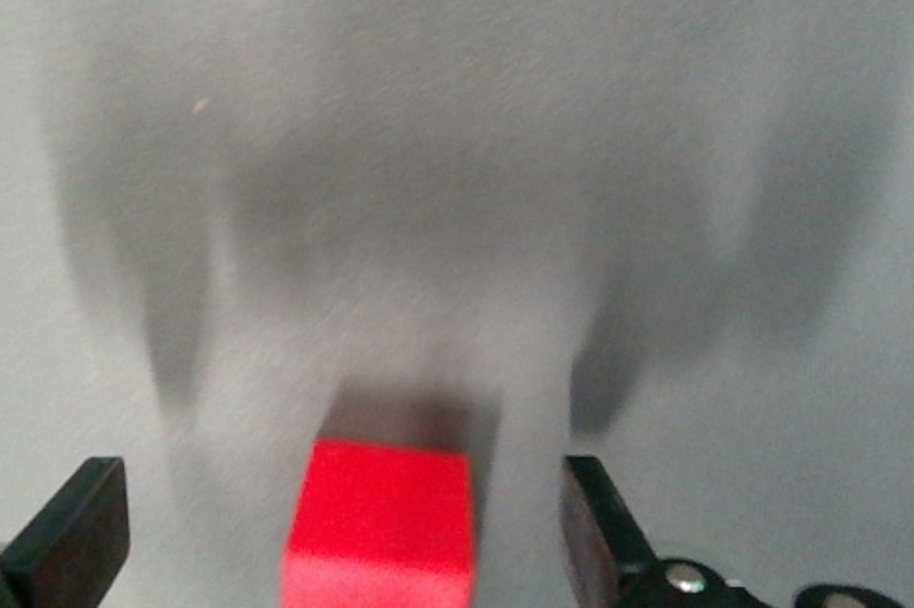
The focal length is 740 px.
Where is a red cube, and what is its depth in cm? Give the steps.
Pixel: (379, 555)
Opposite edges: (283, 558), (474, 564)
Size in the image = sqrt((474 - 283)^2 + (564 - 558)^2) = 191 px
Real size: about 3.4 cm
Depth = focal length * real size / size in the image = 740 * 3.4 / 191 = 13.2 cm
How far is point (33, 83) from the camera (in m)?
0.142
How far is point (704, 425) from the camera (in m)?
0.157
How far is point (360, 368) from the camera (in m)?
0.157
